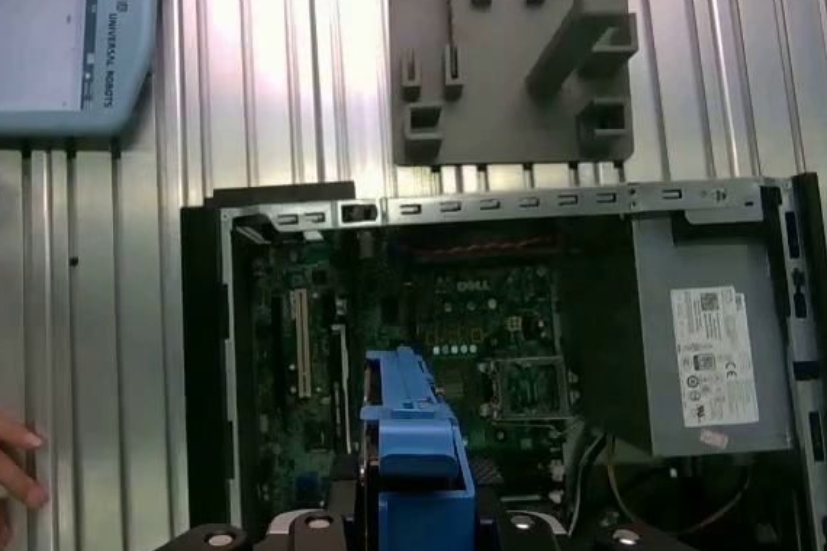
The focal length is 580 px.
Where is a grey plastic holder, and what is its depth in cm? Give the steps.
Position in the image: (515, 25)
Edges: (391, 41), (636, 33)
Apparent size = √((636 - 391)² + (41 - 33)²) = 245 px
Physical size ≈ 20.2 cm
Distance = focal length × physical size / apparent size = 580 × 20.2 / 245 = 47.8 cm
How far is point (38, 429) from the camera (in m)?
0.485
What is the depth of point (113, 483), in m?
0.480
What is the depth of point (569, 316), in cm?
45.2
